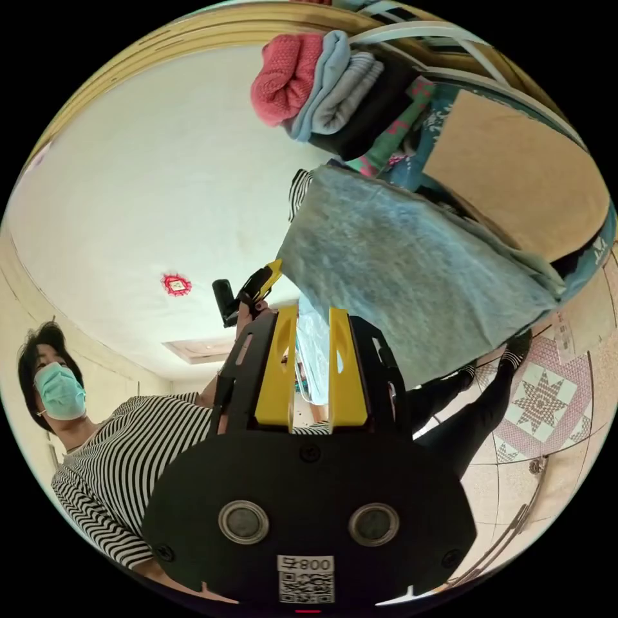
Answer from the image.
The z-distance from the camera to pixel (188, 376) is 331.4 centimetres.
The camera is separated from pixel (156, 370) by 264.9 centimetres.
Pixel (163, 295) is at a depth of 114.6 centimetres.
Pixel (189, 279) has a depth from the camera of 110.9 centimetres.
